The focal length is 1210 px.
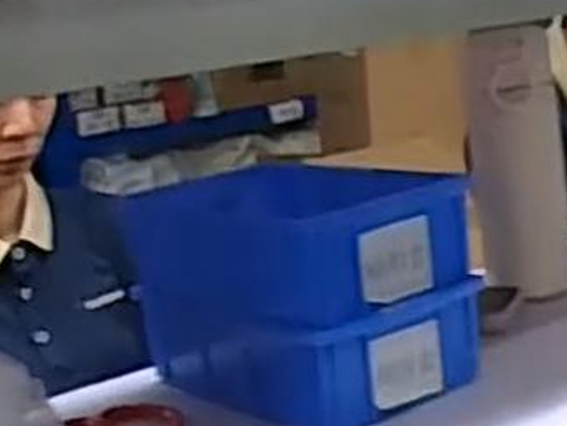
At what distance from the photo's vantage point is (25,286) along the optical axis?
1280 mm

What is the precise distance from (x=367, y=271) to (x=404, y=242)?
0.033m

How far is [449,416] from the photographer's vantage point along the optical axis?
706 mm

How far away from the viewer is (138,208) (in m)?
0.770

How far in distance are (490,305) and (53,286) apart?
634mm

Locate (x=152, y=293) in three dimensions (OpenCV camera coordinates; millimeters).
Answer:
(-84, 51, 774)

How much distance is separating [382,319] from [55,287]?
70.9 centimetres

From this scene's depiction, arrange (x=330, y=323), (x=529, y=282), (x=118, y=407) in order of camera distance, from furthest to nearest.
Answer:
(x=529, y=282), (x=118, y=407), (x=330, y=323)

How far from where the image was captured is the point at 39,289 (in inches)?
50.73

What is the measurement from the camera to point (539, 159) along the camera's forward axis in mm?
848

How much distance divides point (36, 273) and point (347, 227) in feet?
2.328

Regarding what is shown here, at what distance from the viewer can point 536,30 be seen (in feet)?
2.708

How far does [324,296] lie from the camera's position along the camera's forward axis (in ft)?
2.107

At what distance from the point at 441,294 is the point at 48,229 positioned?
715mm

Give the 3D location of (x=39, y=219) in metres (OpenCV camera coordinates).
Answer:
(-0.262, 0.007, 1.299)

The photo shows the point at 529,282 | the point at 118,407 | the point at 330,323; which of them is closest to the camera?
the point at 330,323

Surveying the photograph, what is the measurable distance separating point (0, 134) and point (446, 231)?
640 millimetres

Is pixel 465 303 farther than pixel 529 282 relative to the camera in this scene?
No

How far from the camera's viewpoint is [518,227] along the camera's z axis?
0.849m

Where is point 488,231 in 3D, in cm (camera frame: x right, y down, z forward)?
(14.2, 1.3, 84.8)

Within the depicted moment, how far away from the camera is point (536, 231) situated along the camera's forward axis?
0.856 meters

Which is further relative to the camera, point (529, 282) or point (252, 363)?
point (529, 282)
